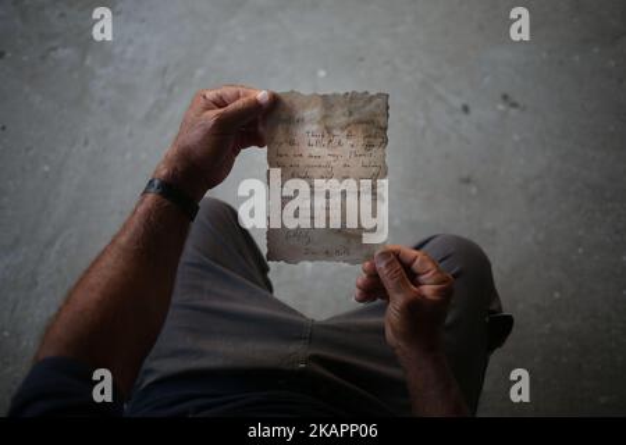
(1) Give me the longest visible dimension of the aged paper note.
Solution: close to 17.6 centimetres
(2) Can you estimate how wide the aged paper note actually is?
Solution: Something like 12.4 centimetres.
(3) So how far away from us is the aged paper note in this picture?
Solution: 86.4 centimetres or so.
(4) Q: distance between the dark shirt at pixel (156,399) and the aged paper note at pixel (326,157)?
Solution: roughly 31.4 centimetres
